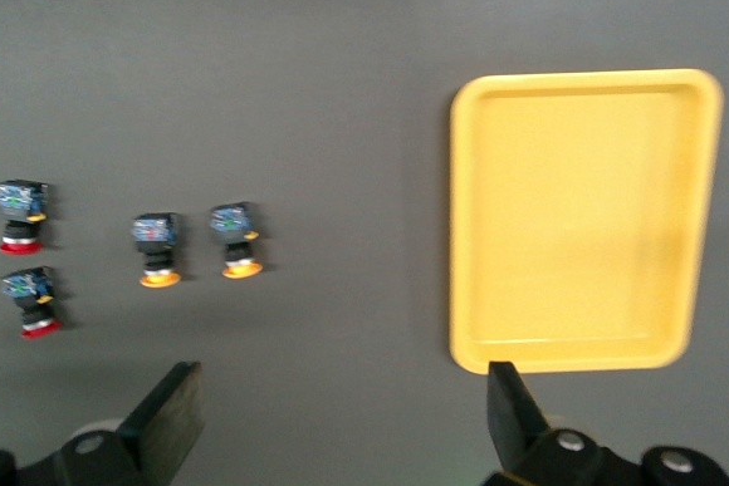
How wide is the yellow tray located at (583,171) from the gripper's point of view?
0.271 m

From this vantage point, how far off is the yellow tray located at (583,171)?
0.525 m

